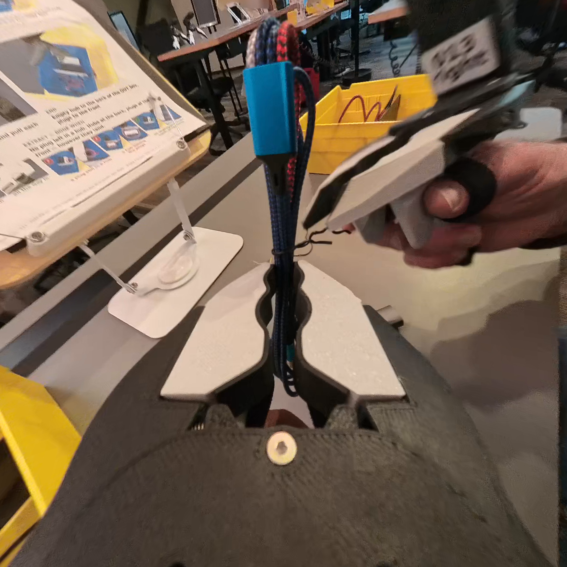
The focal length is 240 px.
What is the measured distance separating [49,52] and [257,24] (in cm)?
245.1

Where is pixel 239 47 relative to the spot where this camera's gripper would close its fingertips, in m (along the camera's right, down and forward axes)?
(-0.354, -1.895, 1.775)

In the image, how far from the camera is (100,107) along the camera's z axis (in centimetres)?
29.3

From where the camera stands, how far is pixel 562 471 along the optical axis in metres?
0.199

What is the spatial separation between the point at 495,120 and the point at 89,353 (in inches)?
19.64

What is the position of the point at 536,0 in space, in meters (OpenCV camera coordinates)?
(1.480, -1.656, 1.390)

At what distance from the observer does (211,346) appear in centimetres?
7.6

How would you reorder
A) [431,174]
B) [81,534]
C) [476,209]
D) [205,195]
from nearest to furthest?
[81,534] < [431,174] < [476,209] < [205,195]

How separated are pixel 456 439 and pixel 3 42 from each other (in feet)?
1.664

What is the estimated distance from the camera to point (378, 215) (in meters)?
0.173

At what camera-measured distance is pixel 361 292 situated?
314 mm

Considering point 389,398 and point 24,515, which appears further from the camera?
point 24,515

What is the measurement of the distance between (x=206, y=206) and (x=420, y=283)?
471 millimetres

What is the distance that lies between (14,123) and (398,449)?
41.9cm

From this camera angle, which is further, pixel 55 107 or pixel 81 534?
pixel 55 107

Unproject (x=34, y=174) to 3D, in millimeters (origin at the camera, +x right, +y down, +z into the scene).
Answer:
(-259, -113, 247)

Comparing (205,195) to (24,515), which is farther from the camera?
(205,195)

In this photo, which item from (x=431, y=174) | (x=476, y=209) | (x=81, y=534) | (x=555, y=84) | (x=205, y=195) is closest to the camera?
(x=81, y=534)

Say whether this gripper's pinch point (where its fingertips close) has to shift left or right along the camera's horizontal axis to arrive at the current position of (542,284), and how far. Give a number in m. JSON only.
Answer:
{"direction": "right", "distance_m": 0.289}

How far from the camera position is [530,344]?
23.3 centimetres

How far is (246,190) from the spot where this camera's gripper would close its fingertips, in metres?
0.474

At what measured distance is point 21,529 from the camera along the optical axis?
0.232 meters

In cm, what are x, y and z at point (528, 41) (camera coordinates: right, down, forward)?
(183.2, -180.5, 177.6)

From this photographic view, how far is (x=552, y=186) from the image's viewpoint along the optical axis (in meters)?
0.153

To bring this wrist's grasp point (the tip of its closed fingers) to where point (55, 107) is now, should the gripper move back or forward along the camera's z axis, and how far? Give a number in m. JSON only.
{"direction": "forward", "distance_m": 0.128}

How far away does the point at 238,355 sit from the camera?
7.3cm

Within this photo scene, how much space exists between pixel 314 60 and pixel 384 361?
13.031ft
